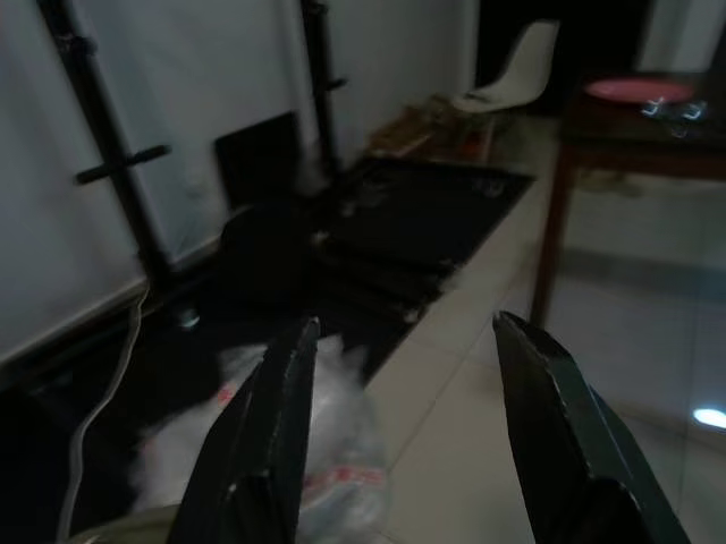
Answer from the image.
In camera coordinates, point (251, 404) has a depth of 78 mm.
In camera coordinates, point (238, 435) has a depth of 72 mm.
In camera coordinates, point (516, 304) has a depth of 1407 mm.
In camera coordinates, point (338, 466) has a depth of 956 mm.
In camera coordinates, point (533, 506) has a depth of 84 mm.
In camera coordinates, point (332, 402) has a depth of 920 mm.
